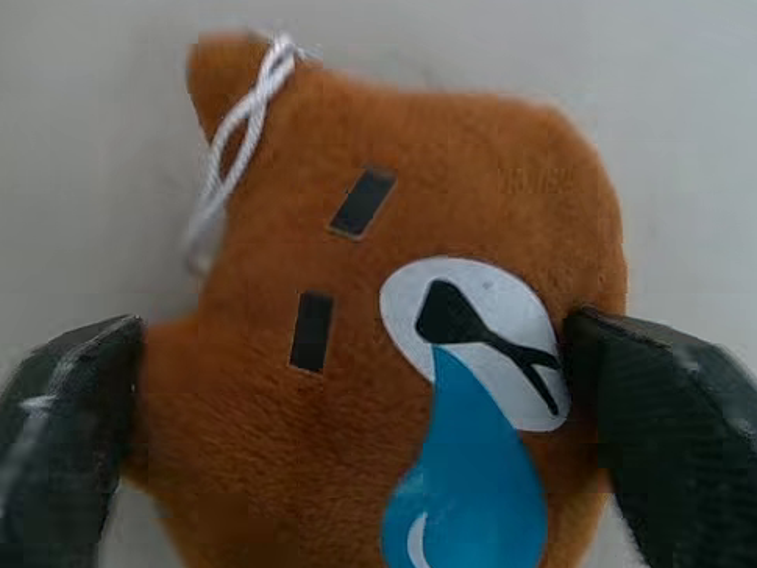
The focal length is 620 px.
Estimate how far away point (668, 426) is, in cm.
7.3
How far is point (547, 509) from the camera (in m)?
0.086
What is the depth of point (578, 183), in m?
0.100
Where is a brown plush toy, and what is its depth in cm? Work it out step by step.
Position in the image: (397, 217)
Opposite edges: (150, 332), (564, 390)
Apparent size = sqrt((564 - 150)^2 + (390 - 332)^2) = 418 px
Real size ≈ 6.4 cm
Depth = focal length * real size / apparent size = 620 * 6.4 / 418 = 9.5 cm
